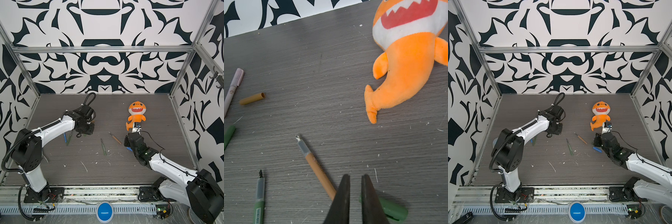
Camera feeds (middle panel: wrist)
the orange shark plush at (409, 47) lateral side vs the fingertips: Right.
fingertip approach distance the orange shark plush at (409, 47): 15.0 cm.
